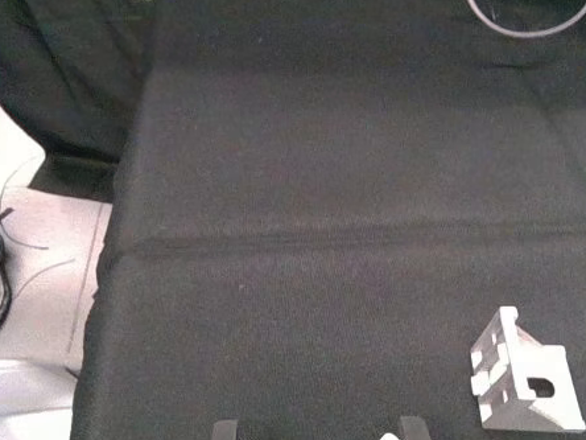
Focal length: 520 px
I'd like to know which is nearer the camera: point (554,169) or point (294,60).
Point (554,169)
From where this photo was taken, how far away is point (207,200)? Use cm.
Around 27.0 centimeters
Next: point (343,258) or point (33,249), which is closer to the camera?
Point (343,258)
